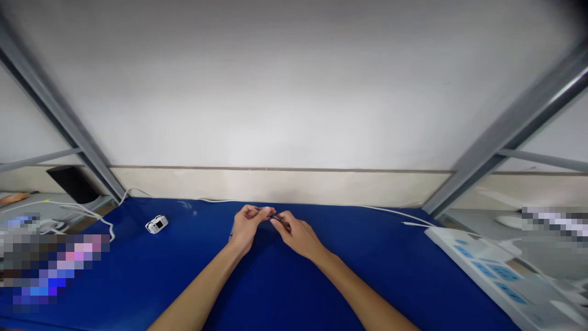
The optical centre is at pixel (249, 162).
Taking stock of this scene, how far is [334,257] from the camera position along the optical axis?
319 mm

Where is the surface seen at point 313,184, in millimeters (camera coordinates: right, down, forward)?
(216, 99, 493)

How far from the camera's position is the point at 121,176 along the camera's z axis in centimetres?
58.0

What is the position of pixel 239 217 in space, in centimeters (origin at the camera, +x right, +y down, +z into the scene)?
(-2.5, 19.2, 39.0)

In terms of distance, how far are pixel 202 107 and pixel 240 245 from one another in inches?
20.46

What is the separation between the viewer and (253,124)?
47.4 centimetres

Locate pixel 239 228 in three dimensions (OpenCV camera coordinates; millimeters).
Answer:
(-24, 214, 362)

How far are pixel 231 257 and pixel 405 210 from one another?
2.022 feet

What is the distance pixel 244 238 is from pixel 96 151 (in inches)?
24.34

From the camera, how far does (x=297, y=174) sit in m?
0.475

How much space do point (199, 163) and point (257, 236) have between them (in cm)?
35.3

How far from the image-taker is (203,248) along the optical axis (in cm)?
59.4

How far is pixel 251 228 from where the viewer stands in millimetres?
359

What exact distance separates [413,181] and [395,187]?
0.053 meters

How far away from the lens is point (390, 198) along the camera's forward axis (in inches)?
19.76

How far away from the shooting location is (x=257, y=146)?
47.5cm

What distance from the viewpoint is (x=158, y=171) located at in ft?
1.767

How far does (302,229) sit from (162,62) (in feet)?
2.387
